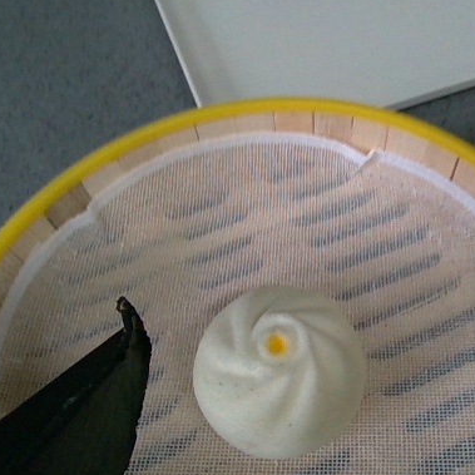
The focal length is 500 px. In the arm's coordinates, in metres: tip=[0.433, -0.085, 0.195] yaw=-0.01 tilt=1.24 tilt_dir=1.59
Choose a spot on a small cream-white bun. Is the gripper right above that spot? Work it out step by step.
Small cream-white bun: at (280, 370)
Where the gripper would land: (354, 463)
Error right in the image ≈ -0.020 m
Error up in the image ≈ 0.015 m
Image right, in the arm's axes = (cos(yaw), sin(yaw)) = (cos(-0.01), sin(-0.01)) = (1.000, -0.010)
Image up, in the arm's axes = (-sin(yaw), cos(yaw)) = (0.010, 1.000)
Move = error right × image right + error up × image up = -0.020 × (1.000, -0.010) + 0.015 × (0.010, 1.000) = (-0.020, 0.015) m
Target = tip + move = (0.433, -0.085) + (-0.020, 0.015) = (0.413, -0.070) m
Length of the move = √((-0.020)² + 0.015²) = 0.025 m
Lined up (within 0.02 m)? 0.025 ≥ 0.02, so no
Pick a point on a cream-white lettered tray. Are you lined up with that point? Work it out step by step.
Cream-white lettered tray: at (391, 16)
Where the gripper would land: (354, 463)
Error right in the image ≈ 0.044 m
Error up in the image ≈ 0.302 m
Image right, in the arm's axes = (cos(yaw), sin(yaw)) = (cos(-0.01), sin(-0.01)) = (1.000, -0.010)
Image up, in the arm's axes = (-sin(yaw), cos(yaw)) = (0.010, 1.000)
Move = error right × image right + error up × image up = 0.044 × (1.000, -0.010) + 0.302 × (0.010, 1.000) = (0.047, 0.302) m
Target = tip + move = (0.433, -0.085) + (0.047, 0.302) = (0.480, 0.217) m
Length of the move = √(0.047² + 0.302²) = 0.306 m
Lined up (within 0.02 m)? 0.306 ≥ 0.02, so no
